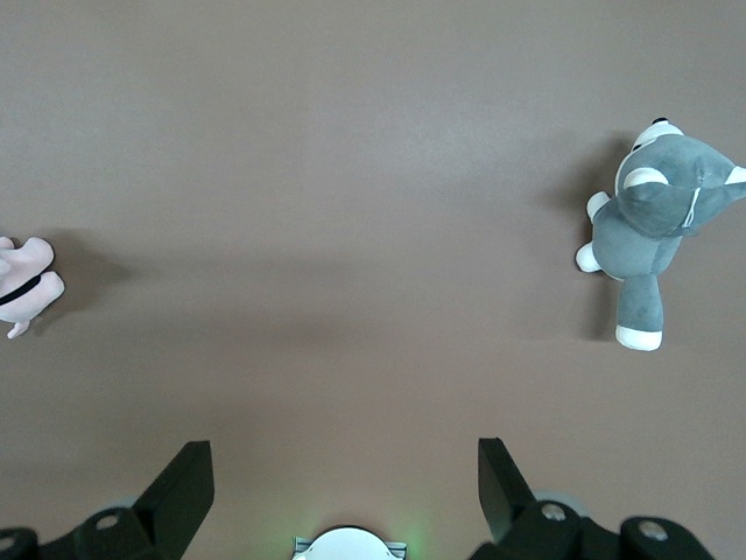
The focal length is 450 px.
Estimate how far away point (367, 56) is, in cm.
59.1
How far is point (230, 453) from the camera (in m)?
0.701
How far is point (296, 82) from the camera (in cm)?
59.7
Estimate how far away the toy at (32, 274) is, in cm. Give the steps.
Actual size ≈ 11.1 cm
Endpoints: (32, 238), (32, 319)
Size in the image = 319 − 238 = 81 px
Distance = focal length × actual size / size in the image = 450 × 11.1 / 81 = 61.7 cm
